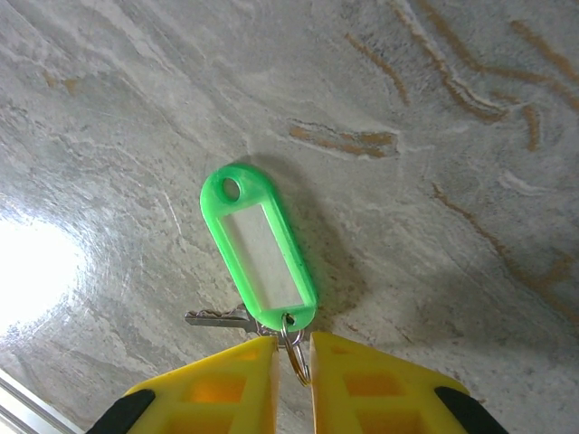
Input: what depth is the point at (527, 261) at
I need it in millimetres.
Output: 74 millimetres
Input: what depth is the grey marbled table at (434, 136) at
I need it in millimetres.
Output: 71 millimetres
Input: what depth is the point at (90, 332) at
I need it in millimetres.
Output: 141 millimetres
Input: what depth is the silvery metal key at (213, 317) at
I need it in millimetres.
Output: 112 millimetres
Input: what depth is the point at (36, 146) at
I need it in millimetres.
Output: 110 millimetres
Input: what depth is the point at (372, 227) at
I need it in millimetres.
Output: 83 millimetres
